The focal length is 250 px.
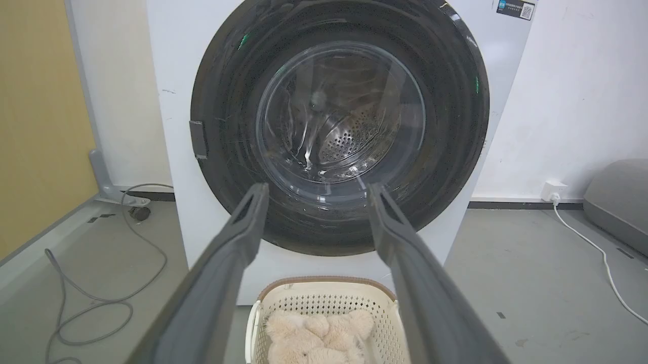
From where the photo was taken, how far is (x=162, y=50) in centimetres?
37.3

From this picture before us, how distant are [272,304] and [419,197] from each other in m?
0.392

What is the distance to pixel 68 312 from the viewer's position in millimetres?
594

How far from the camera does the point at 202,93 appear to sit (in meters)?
0.377

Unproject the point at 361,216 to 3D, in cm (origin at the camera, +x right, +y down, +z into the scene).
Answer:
(8.1, 8.4, 51.8)

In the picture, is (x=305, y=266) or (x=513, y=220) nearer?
(x=305, y=266)

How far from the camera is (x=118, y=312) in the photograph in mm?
613

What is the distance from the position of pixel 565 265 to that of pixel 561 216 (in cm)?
44.9

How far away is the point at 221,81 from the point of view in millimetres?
375

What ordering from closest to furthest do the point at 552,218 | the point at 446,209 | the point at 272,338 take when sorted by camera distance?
the point at 272,338
the point at 446,209
the point at 552,218

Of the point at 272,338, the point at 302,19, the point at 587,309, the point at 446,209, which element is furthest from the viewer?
the point at 587,309

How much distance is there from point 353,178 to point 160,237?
2.494 ft

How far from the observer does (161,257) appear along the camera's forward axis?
79.4 cm

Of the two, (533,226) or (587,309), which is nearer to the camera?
(587,309)

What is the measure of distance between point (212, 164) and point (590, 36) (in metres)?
1.446

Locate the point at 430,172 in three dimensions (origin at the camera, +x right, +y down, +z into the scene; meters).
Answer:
(0.211, -0.007, 0.485)

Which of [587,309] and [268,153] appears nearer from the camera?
[268,153]

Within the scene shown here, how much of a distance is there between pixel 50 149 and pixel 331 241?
3.080 feet

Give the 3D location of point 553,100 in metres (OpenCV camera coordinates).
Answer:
(0.988, -0.323, 1.017)

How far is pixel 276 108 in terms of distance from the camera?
458 millimetres

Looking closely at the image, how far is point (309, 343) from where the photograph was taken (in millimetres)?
451

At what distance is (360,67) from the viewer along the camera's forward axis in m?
0.429

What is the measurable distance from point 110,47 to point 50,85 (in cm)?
22.0
